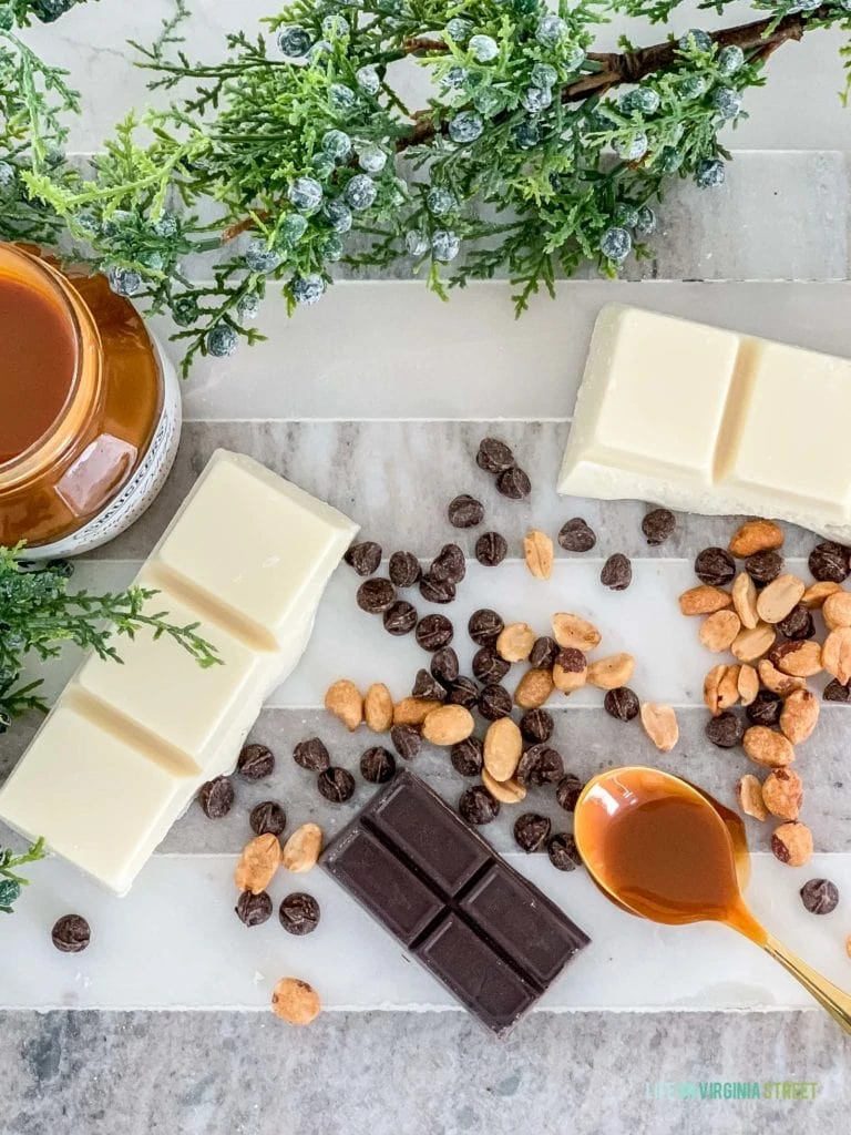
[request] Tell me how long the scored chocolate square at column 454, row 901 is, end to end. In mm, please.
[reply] 66
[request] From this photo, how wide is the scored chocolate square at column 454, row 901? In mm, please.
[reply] 33
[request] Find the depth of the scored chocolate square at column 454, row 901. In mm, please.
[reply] 431
